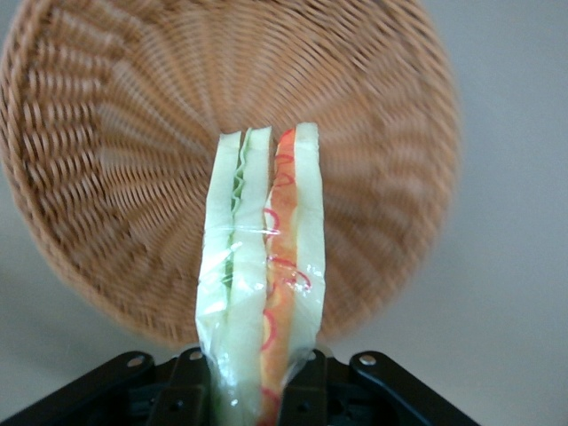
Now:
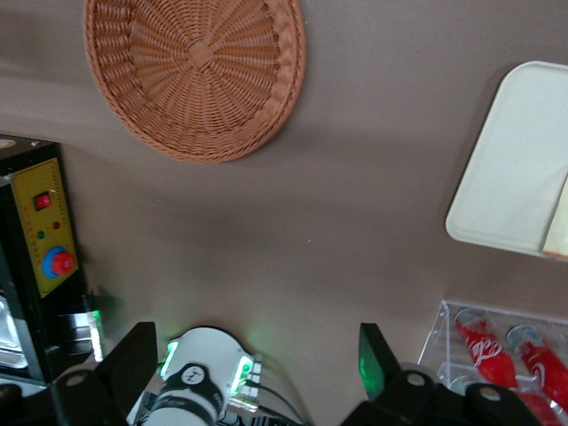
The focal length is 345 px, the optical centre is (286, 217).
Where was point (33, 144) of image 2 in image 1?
out of view
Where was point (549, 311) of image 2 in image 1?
out of view
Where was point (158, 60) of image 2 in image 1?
[148, 142]
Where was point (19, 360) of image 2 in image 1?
out of view
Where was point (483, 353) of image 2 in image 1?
out of view
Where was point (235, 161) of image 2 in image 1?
hidden
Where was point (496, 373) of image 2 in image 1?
out of view
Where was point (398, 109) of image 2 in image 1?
[519, 337]
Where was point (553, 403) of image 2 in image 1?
out of view
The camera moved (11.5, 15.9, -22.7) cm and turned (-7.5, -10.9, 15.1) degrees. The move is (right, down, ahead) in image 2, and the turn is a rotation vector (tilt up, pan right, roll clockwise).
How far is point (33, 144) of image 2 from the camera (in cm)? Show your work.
In image 1: out of view, so can't triangulate
Depth by eye ~ 55.3 cm
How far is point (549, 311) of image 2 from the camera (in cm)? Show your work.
In image 1: out of view, so can't triangulate
Depth by eye ~ 59.3 cm
